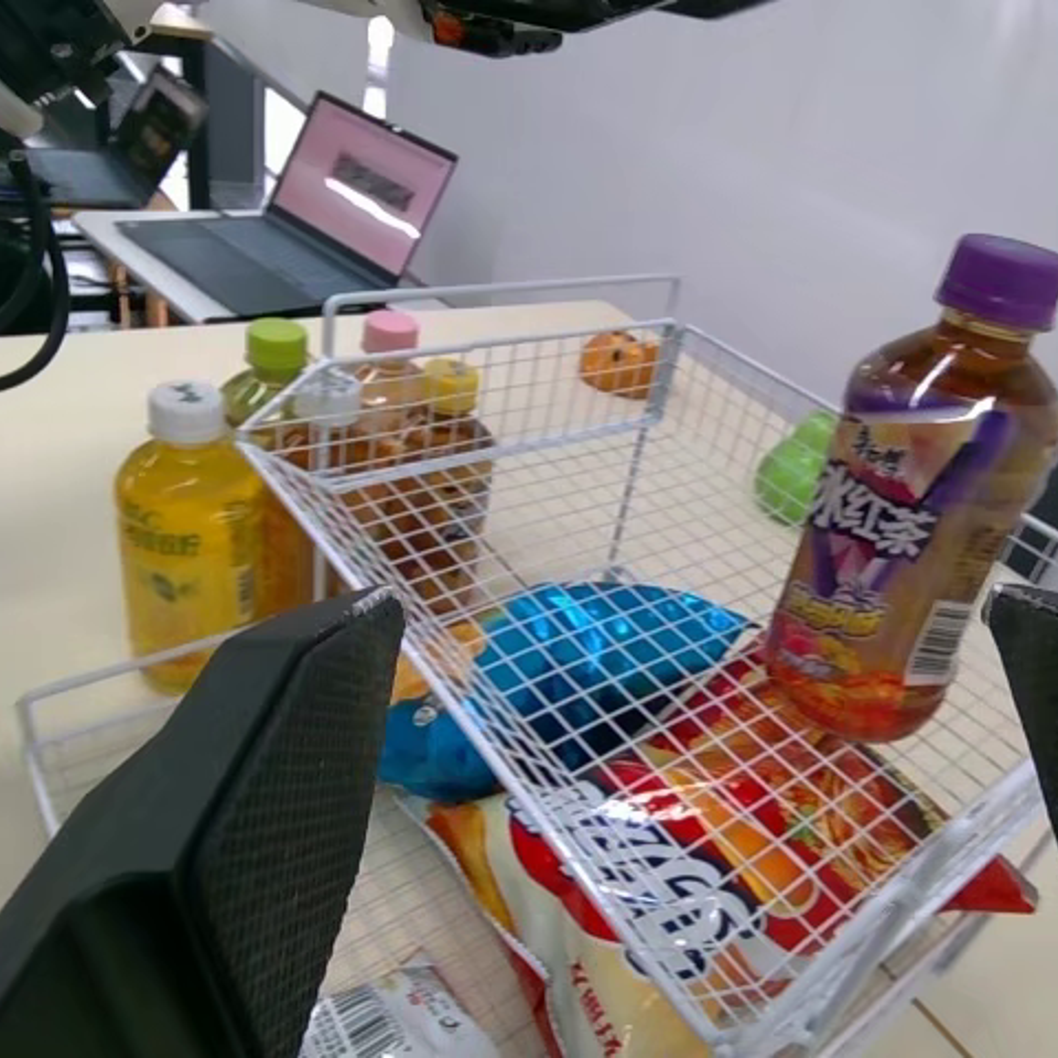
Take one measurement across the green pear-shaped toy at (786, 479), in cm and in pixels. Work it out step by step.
Real size ≈ 7.9 cm
Edges: (775, 517), (805, 420)
Apparent size = √((805 − 775)² + (517 − 420)²) = 102 px
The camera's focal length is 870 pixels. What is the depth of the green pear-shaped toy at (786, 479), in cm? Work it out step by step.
Depth = focal length × real size ÷ apparent size = 870 × 7.9 ÷ 102 = 67.4 cm
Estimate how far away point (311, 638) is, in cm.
7.7
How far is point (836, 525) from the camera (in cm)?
24.5
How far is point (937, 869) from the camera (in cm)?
17.0
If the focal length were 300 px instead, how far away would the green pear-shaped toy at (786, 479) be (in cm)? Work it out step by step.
Depth = focal length × real size ÷ apparent size = 300 × 7.9 ÷ 102 = 23.2 cm
